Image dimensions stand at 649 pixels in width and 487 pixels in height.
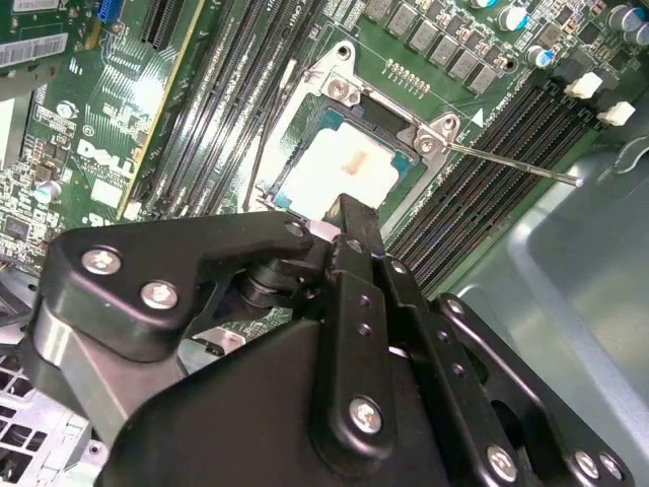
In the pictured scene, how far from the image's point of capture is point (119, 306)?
6.2cm

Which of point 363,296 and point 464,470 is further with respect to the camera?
point 363,296

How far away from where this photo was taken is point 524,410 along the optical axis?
96 mm

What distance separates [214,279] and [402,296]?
5.0 cm

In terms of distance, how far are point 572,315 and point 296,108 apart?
0.468 feet

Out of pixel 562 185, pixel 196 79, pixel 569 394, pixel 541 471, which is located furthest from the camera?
pixel 562 185

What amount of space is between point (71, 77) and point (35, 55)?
0.163ft

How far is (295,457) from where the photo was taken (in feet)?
0.19

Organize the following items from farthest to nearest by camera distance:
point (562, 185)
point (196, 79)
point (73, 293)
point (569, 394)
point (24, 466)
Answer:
point (24, 466) → point (562, 185) → point (196, 79) → point (569, 394) → point (73, 293)

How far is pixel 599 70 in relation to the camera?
0.16m

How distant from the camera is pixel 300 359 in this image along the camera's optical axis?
0.249 feet

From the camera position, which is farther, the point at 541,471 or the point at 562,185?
the point at 562,185

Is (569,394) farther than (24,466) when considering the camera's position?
No

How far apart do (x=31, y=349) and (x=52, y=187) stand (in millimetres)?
154

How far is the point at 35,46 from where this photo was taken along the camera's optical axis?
12.4 centimetres

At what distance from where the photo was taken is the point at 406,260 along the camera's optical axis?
217 millimetres

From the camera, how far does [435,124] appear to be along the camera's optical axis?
0.18 metres

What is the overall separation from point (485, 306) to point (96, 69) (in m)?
0.21

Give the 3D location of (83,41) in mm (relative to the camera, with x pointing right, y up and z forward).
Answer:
(-89, 75, 148)

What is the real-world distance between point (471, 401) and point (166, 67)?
0.17 meters

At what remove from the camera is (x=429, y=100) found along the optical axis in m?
0.17

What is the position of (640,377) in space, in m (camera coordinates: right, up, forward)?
(0.101, -0.044, 0.127)

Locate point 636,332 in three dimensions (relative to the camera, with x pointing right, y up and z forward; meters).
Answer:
(0.106, -0.031, 0.134)
